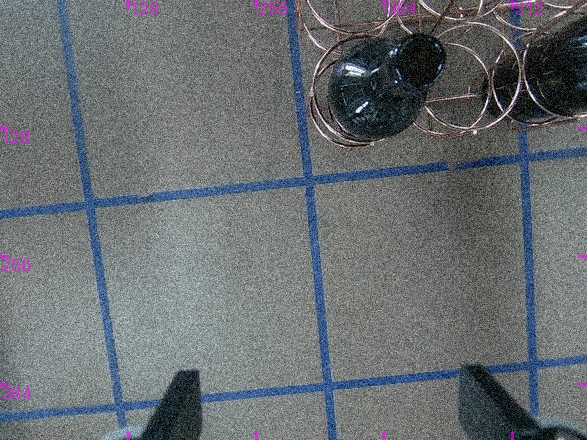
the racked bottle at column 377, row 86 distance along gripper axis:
12.6 cm
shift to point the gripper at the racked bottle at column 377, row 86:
right by 4.0 cm, up by 13.4 cm
